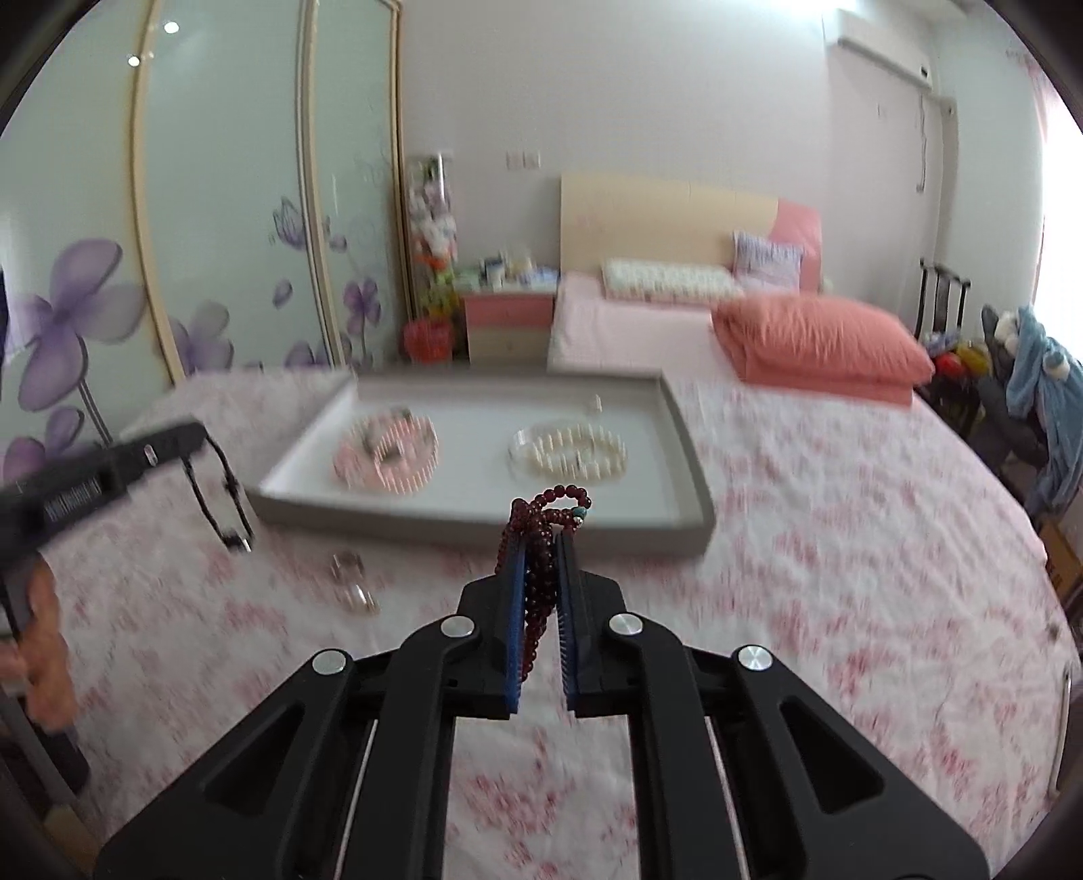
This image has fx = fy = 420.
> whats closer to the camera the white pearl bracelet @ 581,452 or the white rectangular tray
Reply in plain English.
Comparing the white pearl bracelet @ 581,452 and the white rectangular tray, the smaller distance from the camera belongs to the white rectangular tray.
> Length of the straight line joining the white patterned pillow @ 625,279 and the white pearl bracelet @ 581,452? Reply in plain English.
A straight line from the white patterned pillow @ 625,279 to the white pearl bracelet @ 581,452 would be 159.4 centimetres long.
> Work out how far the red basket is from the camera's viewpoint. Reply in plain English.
The z-distance from the camera to the red basket is 195.1 centimetres.
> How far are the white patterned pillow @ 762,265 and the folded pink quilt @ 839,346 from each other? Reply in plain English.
The estimated distance from the folded pink quilt @ 839,346 to the white patterned pillow @ 762,265 is 109.2 centimetres.
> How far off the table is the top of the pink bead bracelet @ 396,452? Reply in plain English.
Measured up from the table, the highest point of the pink bead bracelet @ 396,452 is at 2.2 centimetres.
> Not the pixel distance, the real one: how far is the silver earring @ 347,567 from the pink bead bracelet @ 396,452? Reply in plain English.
Taking depth into account, the silver earring @ 347,567 and the pink bead bracelet @ 396,452 are 10.8 centimetres apart.
